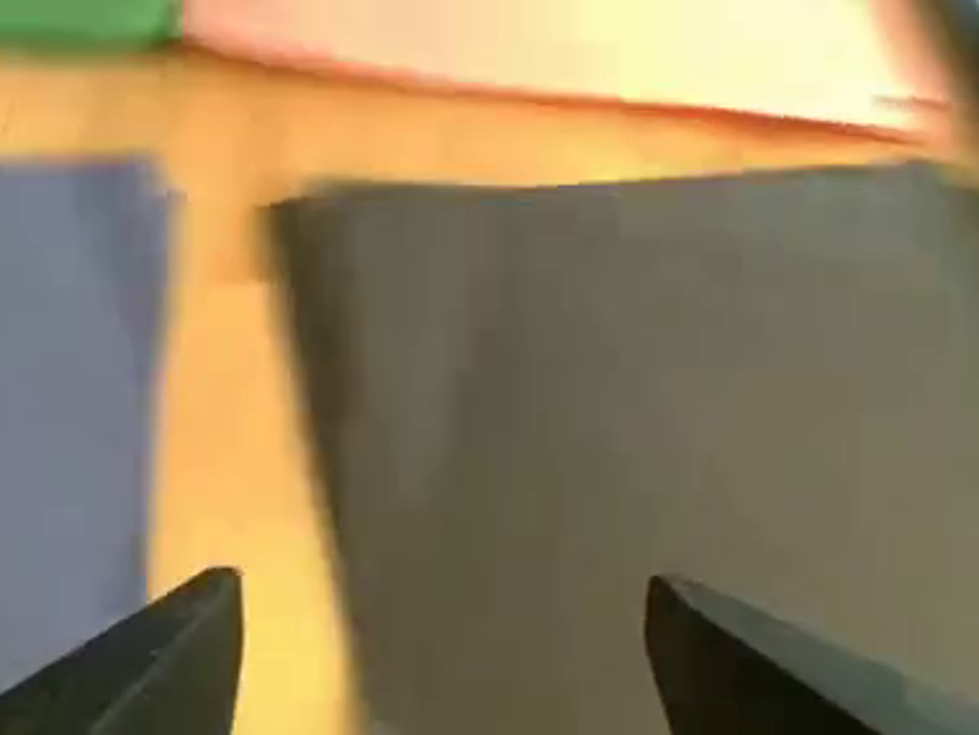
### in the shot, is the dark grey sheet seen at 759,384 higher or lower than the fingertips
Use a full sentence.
The dark grey sheet seen at 759,384 is higher in the shot.

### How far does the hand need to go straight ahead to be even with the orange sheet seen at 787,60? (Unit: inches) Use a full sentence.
Looking down the gripper's axis, the fingertips are behind the orange sheet seen at 787,60 by 13.4 inches.

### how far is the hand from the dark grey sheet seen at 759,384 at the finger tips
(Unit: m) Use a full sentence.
The distance separating the dark grey sheet seen at 759,384 from the fingertips is 0.242 meters.

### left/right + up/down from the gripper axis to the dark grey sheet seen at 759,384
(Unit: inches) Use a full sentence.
The alignment correction needed for the dark grey sheet seen at 759,384 in the tool frame is 5.2 inches to the right and 0.9 inches down.

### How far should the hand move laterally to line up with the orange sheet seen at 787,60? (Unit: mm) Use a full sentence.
The left/right gap between the gripper fingers and the orange sheet seen at 787,60 measures 185 millimeters to the right.

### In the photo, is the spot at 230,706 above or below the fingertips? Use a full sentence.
The spot at 230,706 appears below the fingertips in the photo.

